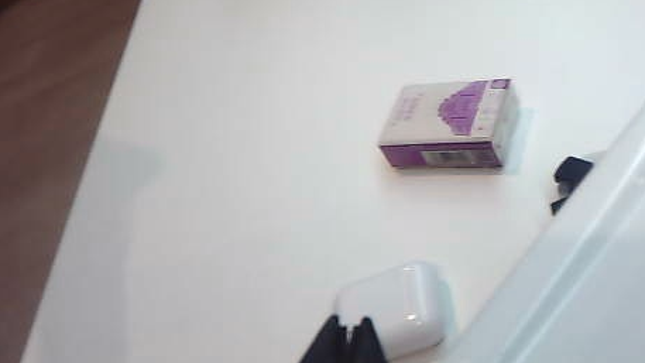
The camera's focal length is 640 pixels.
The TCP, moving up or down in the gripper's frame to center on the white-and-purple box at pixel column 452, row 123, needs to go 13.0 centimeters down.
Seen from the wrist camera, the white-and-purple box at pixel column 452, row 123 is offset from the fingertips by 2.8 centimeters to the right.
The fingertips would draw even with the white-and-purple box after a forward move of 25.1 centimeters.
